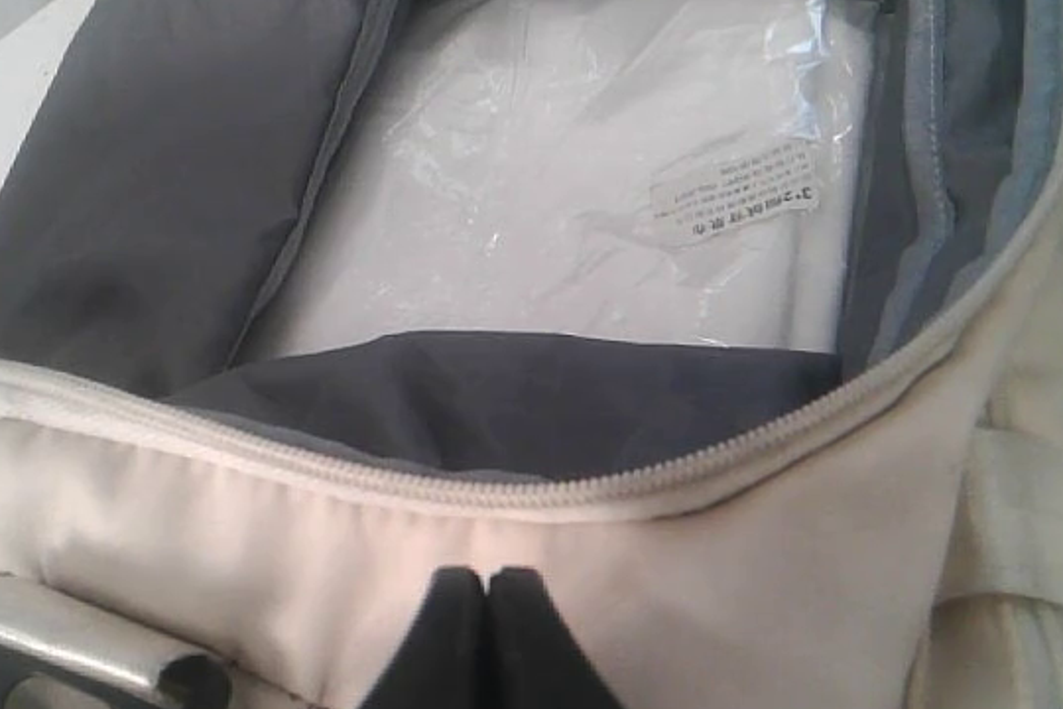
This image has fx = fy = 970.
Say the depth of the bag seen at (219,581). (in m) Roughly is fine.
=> 0.15 metres
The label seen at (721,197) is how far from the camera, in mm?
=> 303 millimetres
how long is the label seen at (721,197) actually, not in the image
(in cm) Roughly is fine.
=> 5 centimetres
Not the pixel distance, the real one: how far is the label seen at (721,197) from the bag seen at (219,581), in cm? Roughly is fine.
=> 21 centimetres
